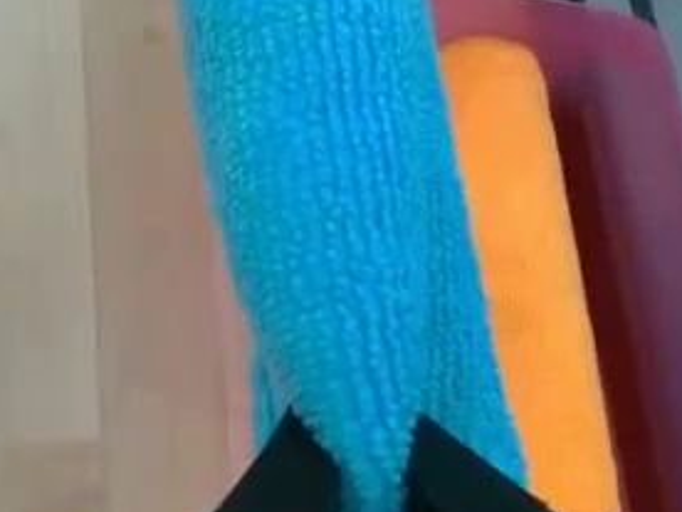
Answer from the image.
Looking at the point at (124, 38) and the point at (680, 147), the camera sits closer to the point at (124, 38).
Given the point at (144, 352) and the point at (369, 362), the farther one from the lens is the point at (144, 352).
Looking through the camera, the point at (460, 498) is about 77 millimetres away.
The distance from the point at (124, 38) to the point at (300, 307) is 258 millimetres.
